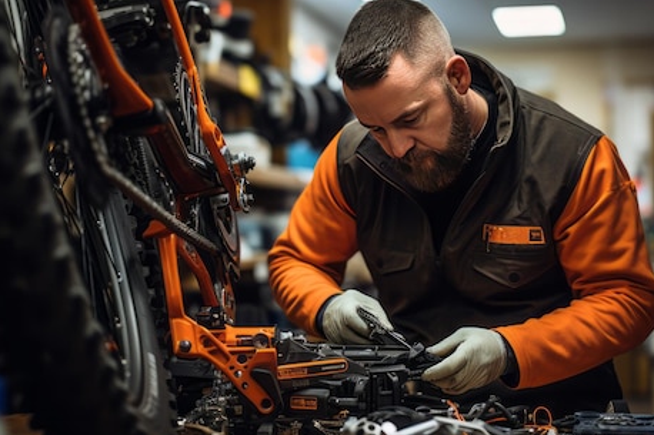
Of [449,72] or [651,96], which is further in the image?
[651,96]

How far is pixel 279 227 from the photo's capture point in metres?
4.09

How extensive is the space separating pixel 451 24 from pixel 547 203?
715 millimetres

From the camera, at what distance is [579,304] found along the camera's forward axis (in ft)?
4.80

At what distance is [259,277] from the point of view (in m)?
4.01

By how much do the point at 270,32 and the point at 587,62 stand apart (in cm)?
406

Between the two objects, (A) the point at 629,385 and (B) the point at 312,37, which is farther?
(B) the point at 312,37

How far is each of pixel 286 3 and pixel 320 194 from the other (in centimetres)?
312

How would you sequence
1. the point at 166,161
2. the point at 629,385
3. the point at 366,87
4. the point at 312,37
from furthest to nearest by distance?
the point at 312,37
the point at 629,385
the point at 366,87
the point at 166,161

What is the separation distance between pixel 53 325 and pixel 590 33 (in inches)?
268

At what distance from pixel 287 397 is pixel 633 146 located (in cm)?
767

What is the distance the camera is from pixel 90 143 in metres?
0.85

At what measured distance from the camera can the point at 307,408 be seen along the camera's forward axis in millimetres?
1120

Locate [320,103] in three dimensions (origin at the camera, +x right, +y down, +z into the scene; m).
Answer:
(-0.03, -0.57, 4.62)

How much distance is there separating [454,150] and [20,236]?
3.35 ft

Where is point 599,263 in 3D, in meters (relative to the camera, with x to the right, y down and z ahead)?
(0.45, 0.08, 1.52)

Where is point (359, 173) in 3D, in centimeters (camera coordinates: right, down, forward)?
(6, -8, 174)

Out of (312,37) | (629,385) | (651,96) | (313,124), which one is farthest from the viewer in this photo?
(651,96)

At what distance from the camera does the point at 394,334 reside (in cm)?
131

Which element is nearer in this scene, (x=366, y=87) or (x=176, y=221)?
(x=176, y=221)

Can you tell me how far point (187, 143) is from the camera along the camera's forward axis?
122 centimetres

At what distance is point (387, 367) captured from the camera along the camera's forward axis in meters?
1.17

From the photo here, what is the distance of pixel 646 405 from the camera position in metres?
5.19
